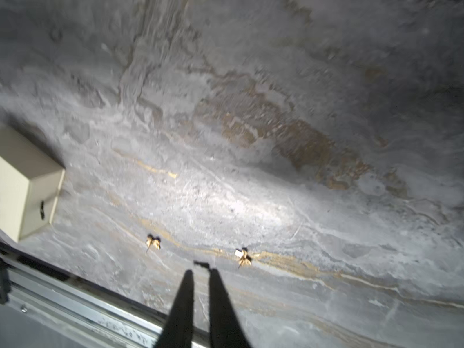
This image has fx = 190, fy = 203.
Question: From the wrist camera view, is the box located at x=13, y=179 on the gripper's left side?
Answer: yes

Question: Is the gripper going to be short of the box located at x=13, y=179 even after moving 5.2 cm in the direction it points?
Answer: yes

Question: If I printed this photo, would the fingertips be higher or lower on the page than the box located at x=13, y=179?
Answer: lower

